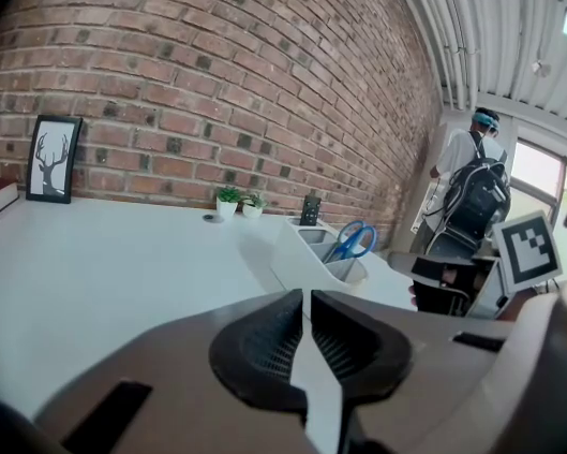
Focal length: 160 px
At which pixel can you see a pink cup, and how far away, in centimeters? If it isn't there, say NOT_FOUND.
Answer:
NOT_FOUND
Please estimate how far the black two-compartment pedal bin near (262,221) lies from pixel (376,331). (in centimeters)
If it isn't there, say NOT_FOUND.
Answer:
NOT_FOUND
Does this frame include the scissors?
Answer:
Yes.
